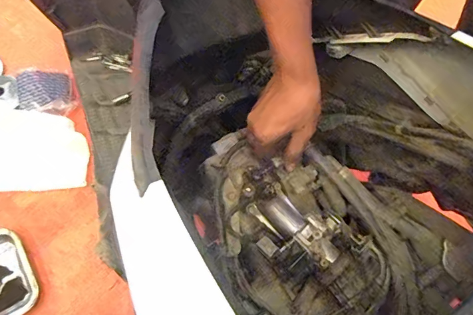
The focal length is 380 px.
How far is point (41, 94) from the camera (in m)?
0.943
